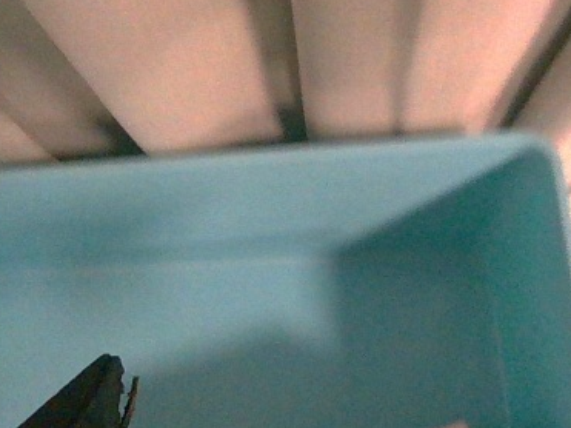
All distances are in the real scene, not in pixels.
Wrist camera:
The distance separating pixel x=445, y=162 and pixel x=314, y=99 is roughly 0.05 metres.
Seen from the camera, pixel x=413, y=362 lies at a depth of 0.27 metres.
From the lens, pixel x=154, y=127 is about 0.21 metres away.
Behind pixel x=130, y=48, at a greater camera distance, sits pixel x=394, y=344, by 0.11 metres.
